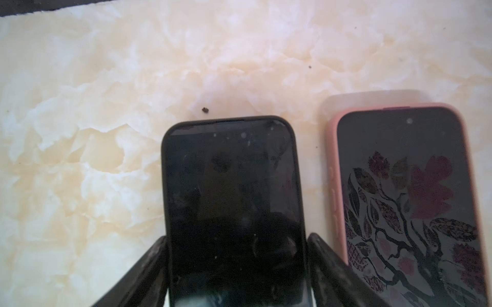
Which way would a fan aimed from the pink-cased phone at column 407, row 199 at the black-cased phone at column 231, row 186 push the air, left or right as seen by the camera?
[A] left [B] right
[A] left
With respect to the pink-cased phone at column 407, row 199, does a leftward slide of the gripper in the camera image move it away from it or toward it?
[A] away from it [B] toward it
[A] away from it
